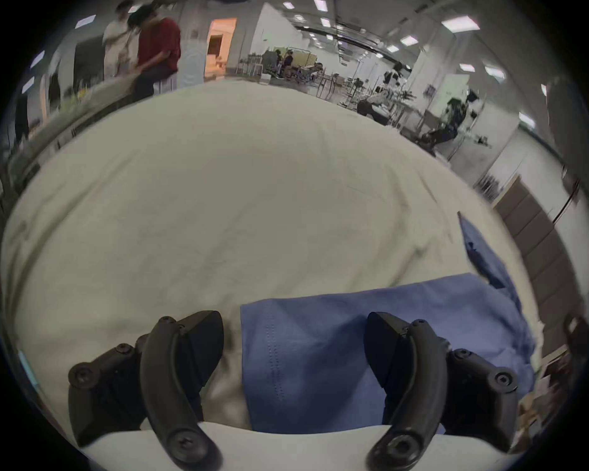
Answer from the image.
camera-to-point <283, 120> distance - 10.3 inches.
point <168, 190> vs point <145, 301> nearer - Point <145, 301>.
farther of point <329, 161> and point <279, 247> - Point <329, 161>.
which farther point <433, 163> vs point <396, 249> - Point <433, 163>.
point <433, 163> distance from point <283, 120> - 26.2 inches.
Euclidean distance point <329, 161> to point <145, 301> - 9.2 inches.
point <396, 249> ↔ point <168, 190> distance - 8.3 inches.
